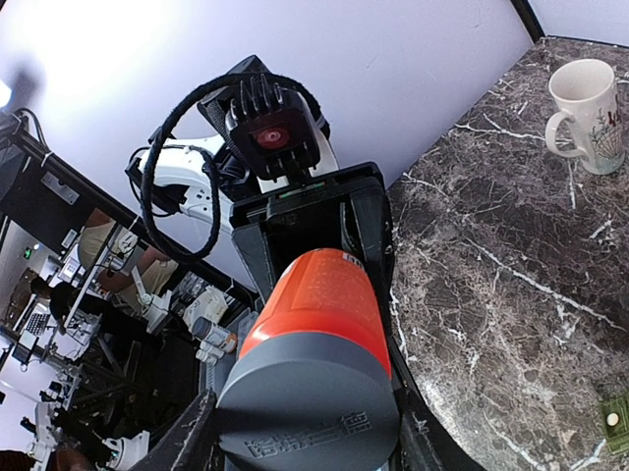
How far away from the viewer does pixel <303, 264> sit? (Unit: millimetres)
Answer:
About 154 millimeters.
depth of pixel <247, 240>
(Unit: millimetres)
Answer:
About 191 millimeters.
Less than 200 millimeters between the lens and pixel <272, 449>? True or false?
Answer:
True.
Does the camera see pixel <271, 446> at a greater distance than pixel <166, 351>? True or false?
Answer:
False.
Quick check: how far is pixel <303, 264> from pixel <426, 26>? (Unit: millimetres)
Answer:
About 688 millimeters.
